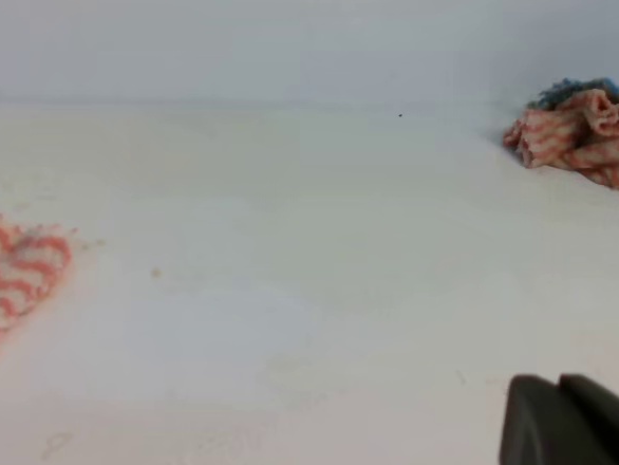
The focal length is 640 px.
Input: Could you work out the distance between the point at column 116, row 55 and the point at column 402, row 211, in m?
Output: 0.275 m
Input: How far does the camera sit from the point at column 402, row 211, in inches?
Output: 18.2 in
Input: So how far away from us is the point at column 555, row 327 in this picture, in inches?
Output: 14.9 in
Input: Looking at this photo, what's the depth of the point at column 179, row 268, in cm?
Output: 37.9 cm
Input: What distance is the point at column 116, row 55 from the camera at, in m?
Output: 0.541 m
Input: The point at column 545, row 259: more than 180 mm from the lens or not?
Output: yes
